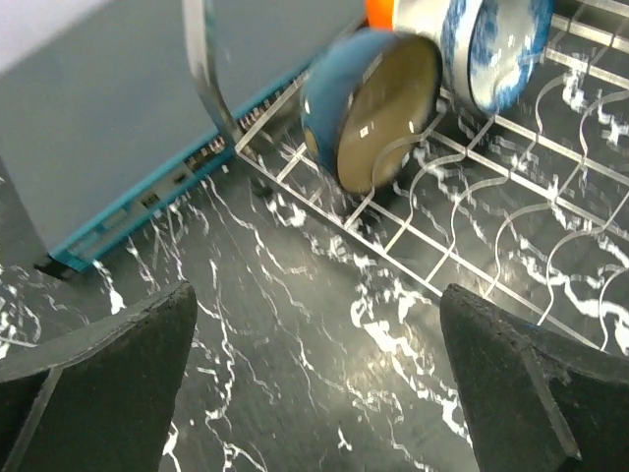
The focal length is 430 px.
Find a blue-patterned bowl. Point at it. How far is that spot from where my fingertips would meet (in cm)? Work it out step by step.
Where the fingertips would meet: pixel (316, 291), depth ≈ 14.9 cm
Blue-patterned bowl: pixel (347, 95), depth ≈ 26.4 cm
Forward = object depth - fingertip depth = 26.4 - 14.9 = 11.5 cm
Right of the fingertips ≈ 1.7 cm
Down from the fingertips ≈ -10.7 cm
Total distance = sqrt(forward^2 + right^2 + down^2) = sqrt(11.5^2 + 1.7^2 + (-10.7)^2) = 15.8 cm
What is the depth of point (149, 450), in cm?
10.9
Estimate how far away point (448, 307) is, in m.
0.14
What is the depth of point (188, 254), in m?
0.41
